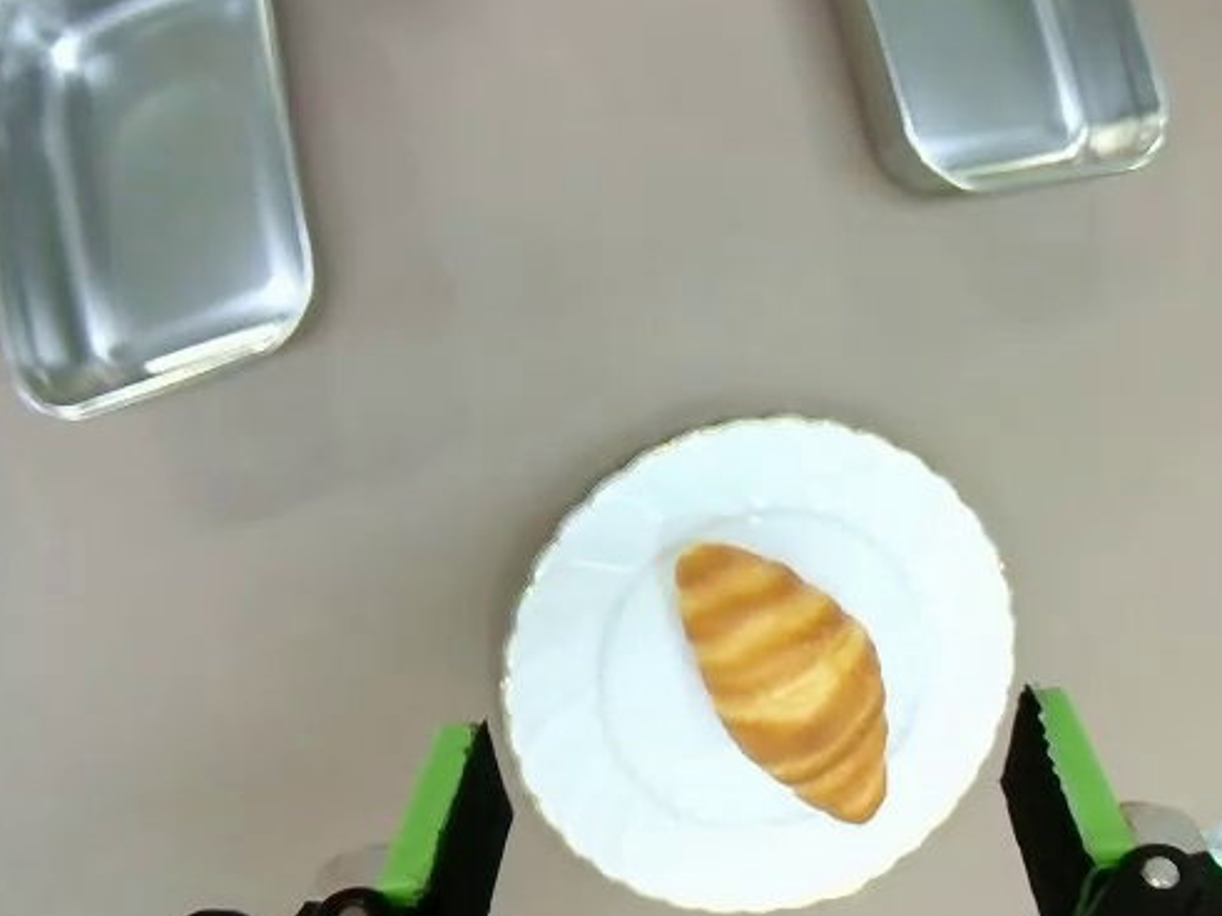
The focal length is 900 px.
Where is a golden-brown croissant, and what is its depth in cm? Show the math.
Location: (785, 678)
Edges: (718, 711), (872, 642)
Size in pixels = sqrt((872 - 718)^2 + (711 - 642)^2) = 169 px
Actual size ≈ 6.8 cm
Depth = focal length * actual size / size in pixels = 900 * 6.8 / 169 = 36.2 cm
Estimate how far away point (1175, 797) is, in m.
0.44
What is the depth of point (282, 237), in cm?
32.2
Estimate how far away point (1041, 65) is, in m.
0.36
